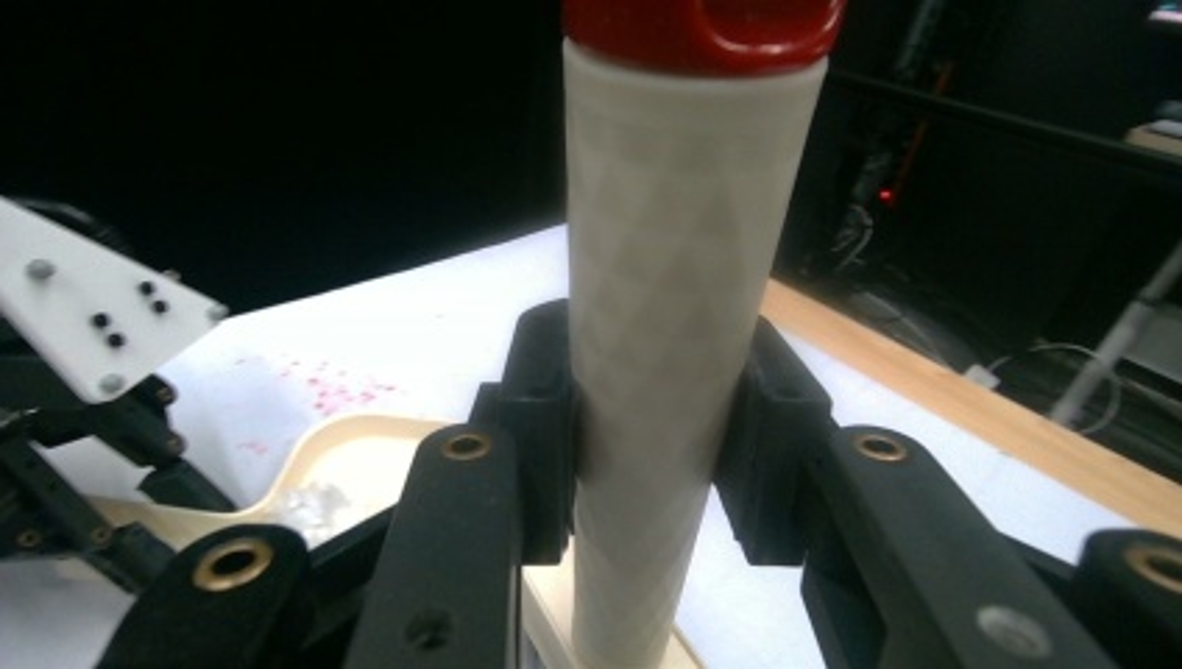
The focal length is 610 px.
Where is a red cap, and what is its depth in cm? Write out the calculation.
Location: (720, 37)
Edges: (570, 37), (834, 37)
Size in the image = 834 - 570 = 264 px
True size ~ 2.4 cm
Depth = focal length * true size / size in the image = 610 * 2.4 / 264 = 5.5 cm
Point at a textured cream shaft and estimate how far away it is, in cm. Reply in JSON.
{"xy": [684, 146], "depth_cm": 5.7}
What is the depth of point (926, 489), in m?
0.064
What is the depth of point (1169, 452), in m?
1.488
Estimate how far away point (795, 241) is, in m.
1.773
